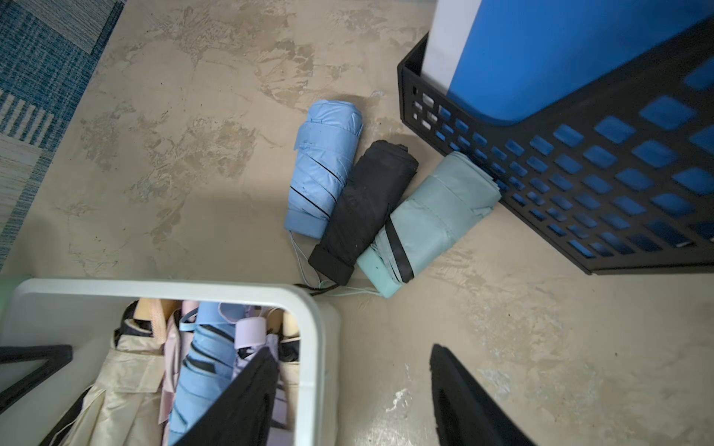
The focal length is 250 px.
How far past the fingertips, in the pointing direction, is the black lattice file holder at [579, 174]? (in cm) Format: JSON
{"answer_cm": 10.8}

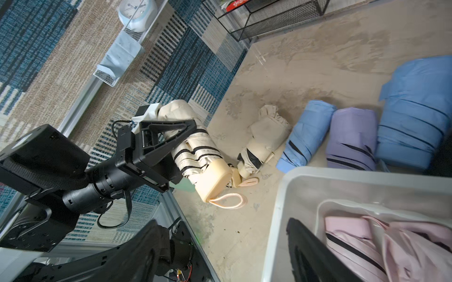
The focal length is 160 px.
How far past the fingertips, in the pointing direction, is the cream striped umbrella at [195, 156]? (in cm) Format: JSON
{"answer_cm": 11.2}

